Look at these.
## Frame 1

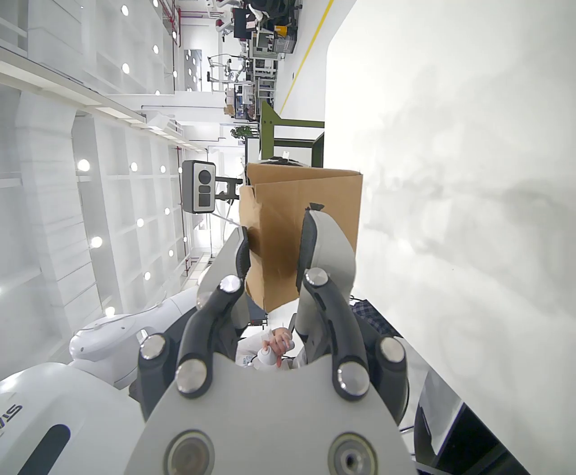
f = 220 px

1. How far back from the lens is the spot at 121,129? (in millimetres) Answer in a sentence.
It's about 4424 mm away.
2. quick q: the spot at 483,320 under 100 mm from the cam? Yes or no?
no
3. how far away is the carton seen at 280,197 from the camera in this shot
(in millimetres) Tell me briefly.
Roughly 125 mm from the viewpoint.
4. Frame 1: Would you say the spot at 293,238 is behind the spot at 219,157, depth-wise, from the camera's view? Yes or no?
no
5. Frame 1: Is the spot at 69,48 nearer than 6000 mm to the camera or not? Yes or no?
yes
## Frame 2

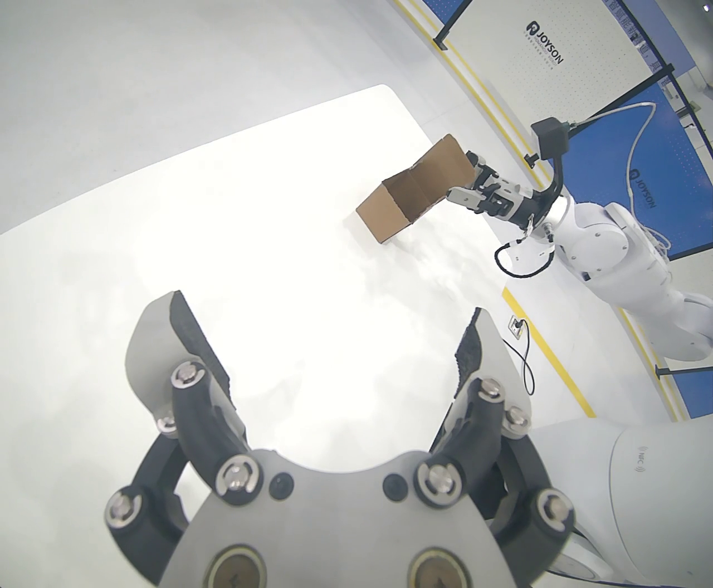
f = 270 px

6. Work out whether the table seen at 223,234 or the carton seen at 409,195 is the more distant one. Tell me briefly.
Looks like the carton.
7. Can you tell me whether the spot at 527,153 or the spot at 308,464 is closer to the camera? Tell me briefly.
Looks like the spot at 308,464.
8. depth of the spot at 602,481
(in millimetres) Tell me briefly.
341 mm.
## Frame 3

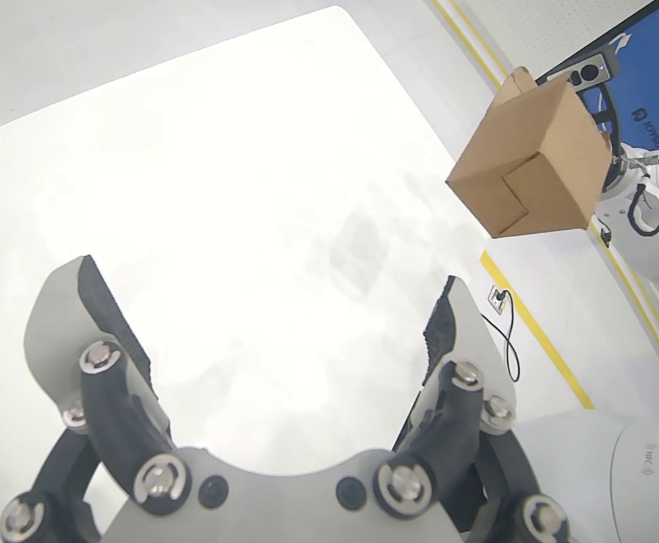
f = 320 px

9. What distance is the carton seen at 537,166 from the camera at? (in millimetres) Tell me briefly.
245 mm from the camera.
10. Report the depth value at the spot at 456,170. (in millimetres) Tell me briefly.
Around 307 mm.
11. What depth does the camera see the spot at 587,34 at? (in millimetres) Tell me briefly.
Looks like 2240 mm.
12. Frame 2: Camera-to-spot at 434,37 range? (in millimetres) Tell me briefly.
Roughly 2356 mm.
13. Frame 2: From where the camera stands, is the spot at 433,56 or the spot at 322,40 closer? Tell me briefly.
The spot at 322,40, I think.
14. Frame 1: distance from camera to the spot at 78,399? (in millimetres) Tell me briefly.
233 mm, roughly.
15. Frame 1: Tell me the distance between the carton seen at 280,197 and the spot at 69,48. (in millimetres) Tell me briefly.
Somewhere around 5301 mm.
